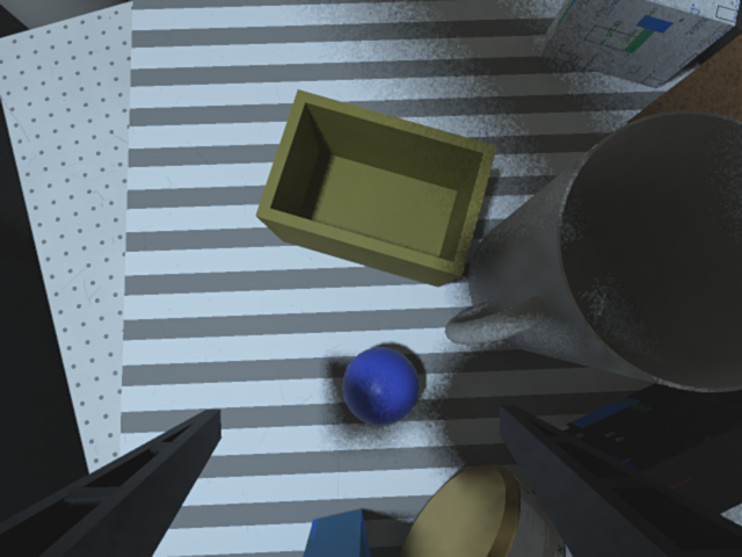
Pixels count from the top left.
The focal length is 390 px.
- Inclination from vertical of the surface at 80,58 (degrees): 90 degrees
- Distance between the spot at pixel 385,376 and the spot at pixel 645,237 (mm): 155 mm
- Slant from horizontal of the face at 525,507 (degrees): 60 degrees
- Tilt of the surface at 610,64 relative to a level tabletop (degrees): 90 degrees
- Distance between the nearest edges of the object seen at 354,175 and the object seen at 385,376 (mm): 44 mm
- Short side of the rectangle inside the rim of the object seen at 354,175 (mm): 56 mm
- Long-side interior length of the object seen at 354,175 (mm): 92 mm
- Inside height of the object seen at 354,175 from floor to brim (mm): 57 mm
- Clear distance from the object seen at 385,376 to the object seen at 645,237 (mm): 28 mm
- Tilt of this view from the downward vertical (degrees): 6 degrees
